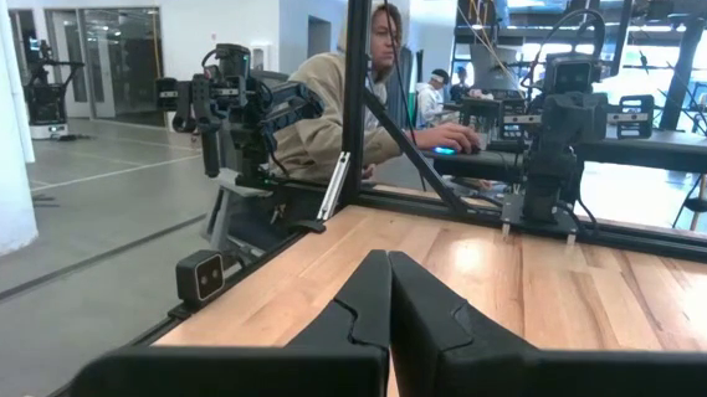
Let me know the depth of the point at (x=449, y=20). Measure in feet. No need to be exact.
I'd say 13 ft.

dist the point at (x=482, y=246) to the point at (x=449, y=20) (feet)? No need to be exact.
roughly 13 ft

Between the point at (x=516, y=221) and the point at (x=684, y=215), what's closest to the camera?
The nearer one is the point at (x=516, y=221).

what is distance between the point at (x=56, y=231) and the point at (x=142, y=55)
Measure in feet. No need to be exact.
Estimated: 10 ft.

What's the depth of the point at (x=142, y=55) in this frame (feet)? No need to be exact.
It's 17 ft away.

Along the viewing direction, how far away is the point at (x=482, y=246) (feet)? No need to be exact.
I'd say 2 ft.

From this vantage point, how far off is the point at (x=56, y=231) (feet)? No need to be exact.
The point at (x=56, y=231) sits about 9 ft away.

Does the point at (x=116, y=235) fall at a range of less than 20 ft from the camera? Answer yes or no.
yes

